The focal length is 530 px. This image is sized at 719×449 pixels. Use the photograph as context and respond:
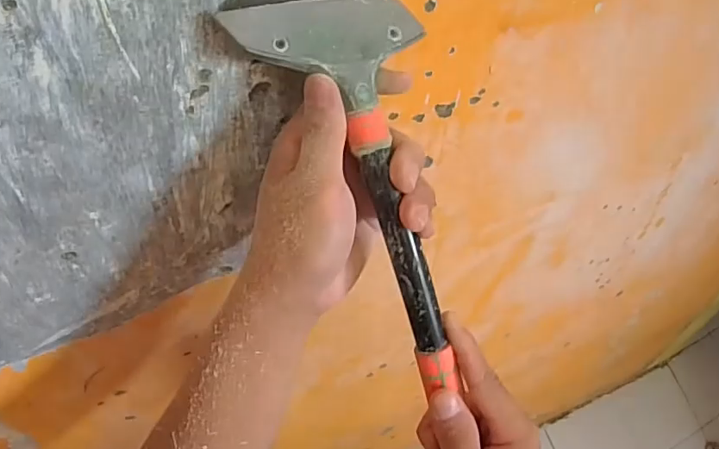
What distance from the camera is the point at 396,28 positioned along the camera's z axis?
0.875ft

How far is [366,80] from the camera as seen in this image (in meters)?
0.260

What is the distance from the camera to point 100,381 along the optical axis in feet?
1.454

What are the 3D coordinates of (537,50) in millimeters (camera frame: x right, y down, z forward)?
(127, -126, 348)

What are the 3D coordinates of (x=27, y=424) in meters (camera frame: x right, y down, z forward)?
(-0.350, 0.203, 0.452)

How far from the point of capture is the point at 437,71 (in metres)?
0.333

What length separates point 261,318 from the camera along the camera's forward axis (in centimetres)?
28.2

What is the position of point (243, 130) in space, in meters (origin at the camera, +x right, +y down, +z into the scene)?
(-0.067, -0.057, 0.307)

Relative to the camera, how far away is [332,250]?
27.1 cm

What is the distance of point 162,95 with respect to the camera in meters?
0.264

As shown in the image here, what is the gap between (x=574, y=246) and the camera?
0.633 metres

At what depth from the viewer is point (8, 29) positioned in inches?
7.64
